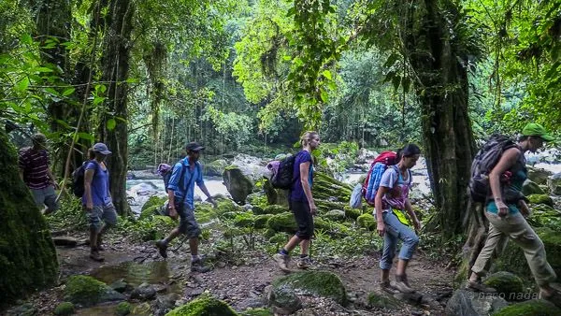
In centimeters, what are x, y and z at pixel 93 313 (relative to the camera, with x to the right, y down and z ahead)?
(-191, 159, 454)

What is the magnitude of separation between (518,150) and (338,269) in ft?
9.88

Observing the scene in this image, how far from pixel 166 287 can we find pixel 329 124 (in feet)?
82.5

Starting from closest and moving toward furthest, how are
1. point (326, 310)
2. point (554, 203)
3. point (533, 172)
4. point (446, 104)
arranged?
point (326, 310)
point (446, 104)
point (554, 203)
point (533, 172)

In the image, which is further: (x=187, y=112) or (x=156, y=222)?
(x=187, y=112)

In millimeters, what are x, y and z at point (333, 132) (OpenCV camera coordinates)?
(3805, -1852, 32000)

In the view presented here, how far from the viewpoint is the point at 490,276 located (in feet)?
16.0

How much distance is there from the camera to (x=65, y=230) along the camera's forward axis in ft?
27.9

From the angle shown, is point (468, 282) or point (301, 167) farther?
point (301, 167)

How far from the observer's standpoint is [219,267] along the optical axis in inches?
255

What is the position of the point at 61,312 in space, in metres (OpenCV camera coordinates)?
(-2.18, 1.54, 4.41)

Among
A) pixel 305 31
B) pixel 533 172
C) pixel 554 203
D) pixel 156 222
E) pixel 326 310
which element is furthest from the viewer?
pixel 533 172

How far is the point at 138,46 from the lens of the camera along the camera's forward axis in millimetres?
10484

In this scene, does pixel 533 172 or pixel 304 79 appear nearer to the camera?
pixel 304 79

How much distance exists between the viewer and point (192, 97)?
485 inches

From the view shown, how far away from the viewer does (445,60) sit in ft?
22.0

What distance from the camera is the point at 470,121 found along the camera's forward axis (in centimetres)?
721

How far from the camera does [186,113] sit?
12094 millimetres

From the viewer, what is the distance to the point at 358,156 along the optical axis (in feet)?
96.4

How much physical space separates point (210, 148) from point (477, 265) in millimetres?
29809

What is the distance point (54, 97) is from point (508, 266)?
5.07m

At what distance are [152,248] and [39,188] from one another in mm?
2161

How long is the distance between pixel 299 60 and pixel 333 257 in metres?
3.14
